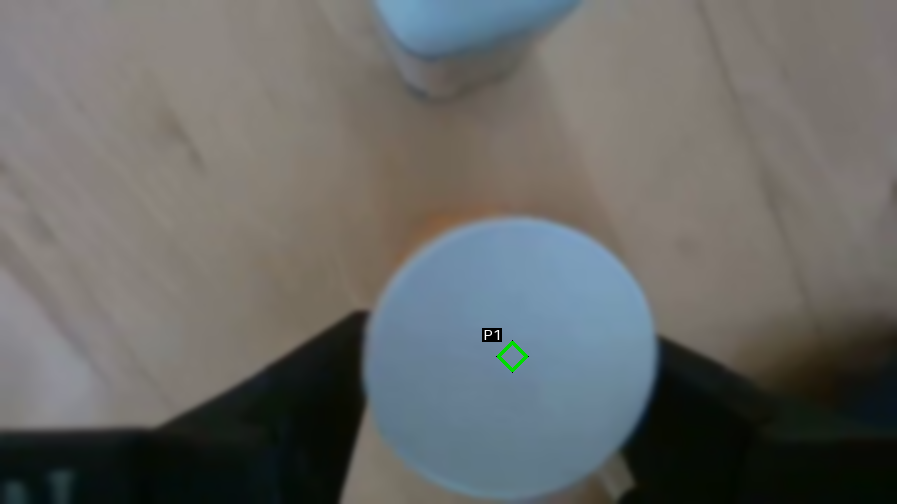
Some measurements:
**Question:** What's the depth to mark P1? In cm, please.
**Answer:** ~7.2 centimeters

